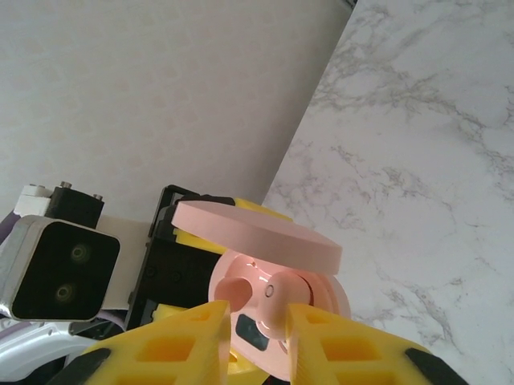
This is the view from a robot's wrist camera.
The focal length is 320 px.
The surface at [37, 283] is 0.411m above the table.
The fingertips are 0.356m off the table.
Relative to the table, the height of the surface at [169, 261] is 0.354m.
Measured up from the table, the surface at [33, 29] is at 0.529m.
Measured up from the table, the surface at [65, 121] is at 0.445m.
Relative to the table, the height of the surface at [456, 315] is 0.000m.
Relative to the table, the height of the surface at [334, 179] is 0.000m.
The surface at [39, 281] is 0.411m above the table.
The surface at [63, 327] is 0.374m above the table.
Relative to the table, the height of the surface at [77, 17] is 0.478m.
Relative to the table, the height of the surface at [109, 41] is 0.421m.
